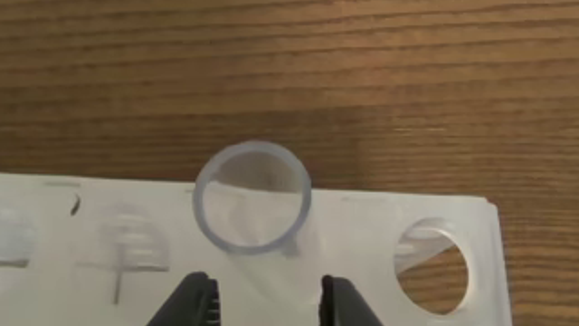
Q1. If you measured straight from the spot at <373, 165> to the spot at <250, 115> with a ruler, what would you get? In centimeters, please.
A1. about 5.2 centimeters

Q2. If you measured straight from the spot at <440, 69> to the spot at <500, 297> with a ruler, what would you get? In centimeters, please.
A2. about 14.4 centimeters

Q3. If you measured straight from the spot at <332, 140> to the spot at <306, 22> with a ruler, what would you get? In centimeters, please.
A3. about 5.4 centimeters

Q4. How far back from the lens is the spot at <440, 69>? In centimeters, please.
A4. about 25.2 centimeters

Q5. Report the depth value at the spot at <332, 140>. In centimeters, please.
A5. about 23.3 centimeters

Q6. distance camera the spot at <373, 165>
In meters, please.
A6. about 0.232 meters

